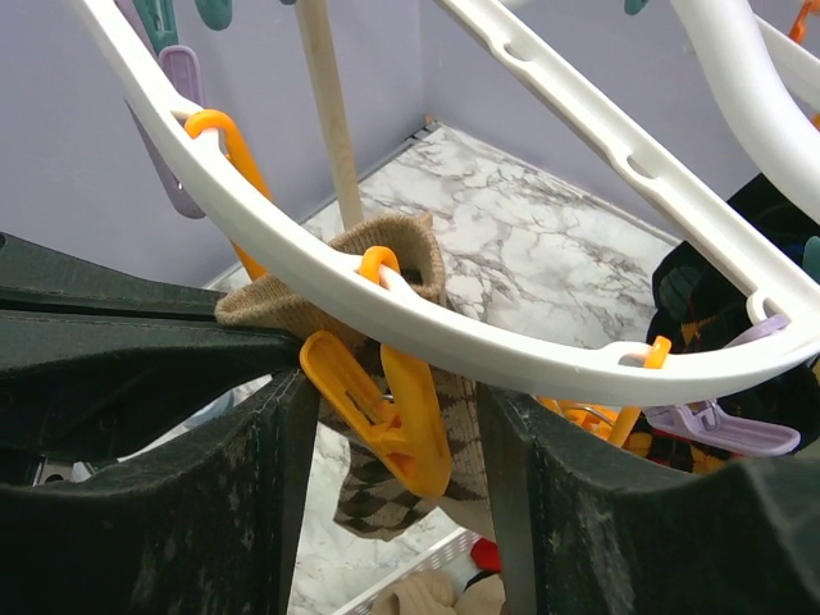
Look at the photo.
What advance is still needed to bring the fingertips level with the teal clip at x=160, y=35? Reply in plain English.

I'd say 0.135 m.

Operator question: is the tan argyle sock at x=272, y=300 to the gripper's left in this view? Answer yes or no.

Yes

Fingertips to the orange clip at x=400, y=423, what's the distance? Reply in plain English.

Close to 0.014 m.

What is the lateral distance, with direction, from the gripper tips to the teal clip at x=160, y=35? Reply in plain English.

Best guess: 0.096 m left.

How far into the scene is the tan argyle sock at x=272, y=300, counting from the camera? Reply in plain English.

I'd say 0.126 m.

